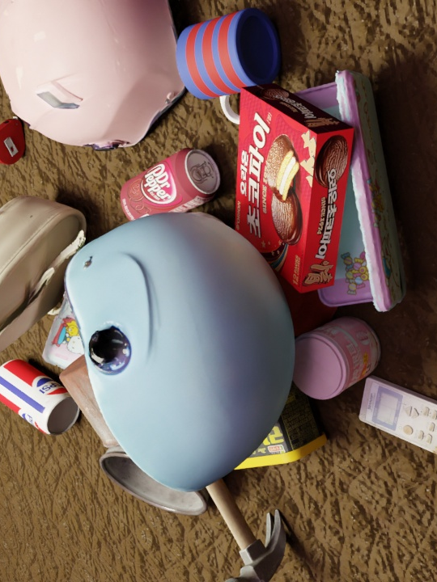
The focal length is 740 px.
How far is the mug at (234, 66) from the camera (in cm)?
74.9
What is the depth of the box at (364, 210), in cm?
67.9
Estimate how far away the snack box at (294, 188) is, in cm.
69.1
